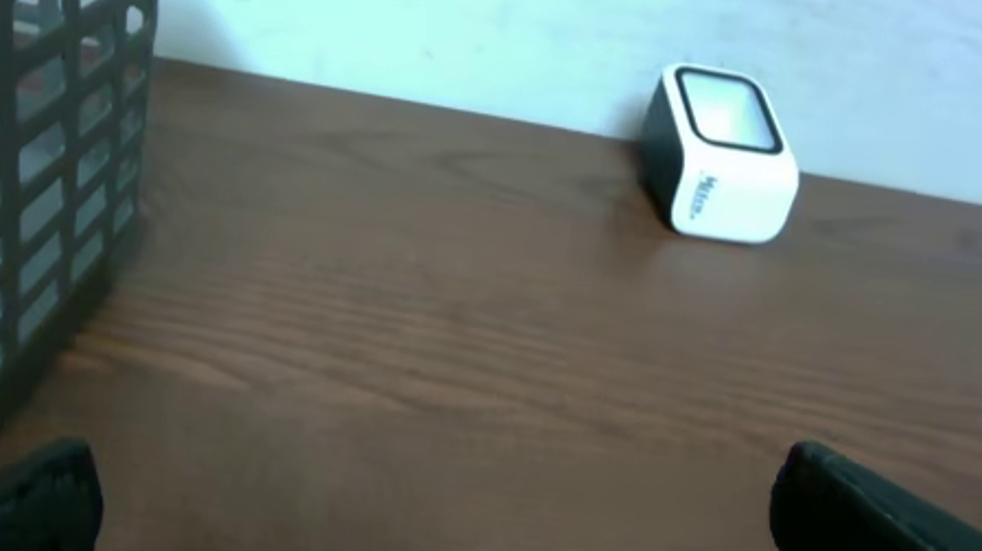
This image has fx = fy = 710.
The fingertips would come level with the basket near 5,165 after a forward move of 12.1 cm.
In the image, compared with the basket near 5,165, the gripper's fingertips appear lower.
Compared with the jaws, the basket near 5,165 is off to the left.
